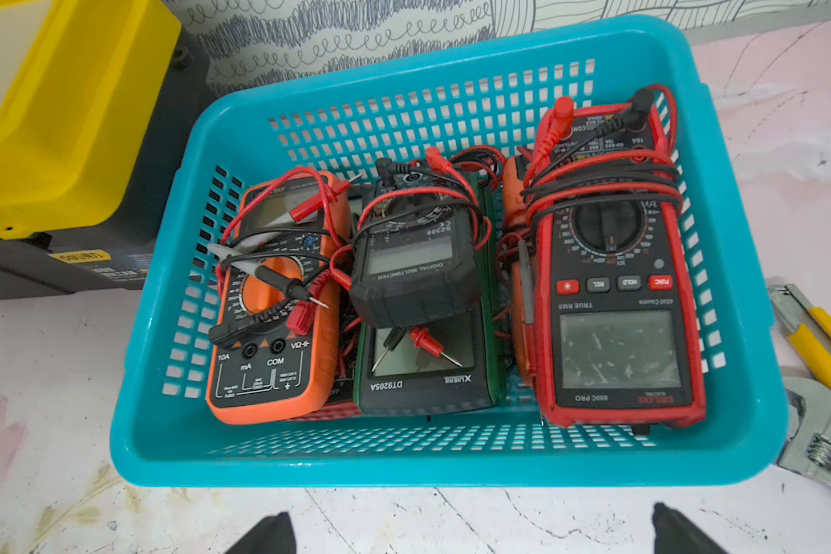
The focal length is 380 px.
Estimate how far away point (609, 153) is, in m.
0.205
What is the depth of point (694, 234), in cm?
21.3
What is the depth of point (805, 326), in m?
0.255
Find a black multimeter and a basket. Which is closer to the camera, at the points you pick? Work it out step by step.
Black multimeter: at (415, 271), depth ≈ 19.1 cm
Basket: at (468, 96), depth ≈ 28.4 cm
Depths: 19.1 < 28.4
Answer: black multimeter
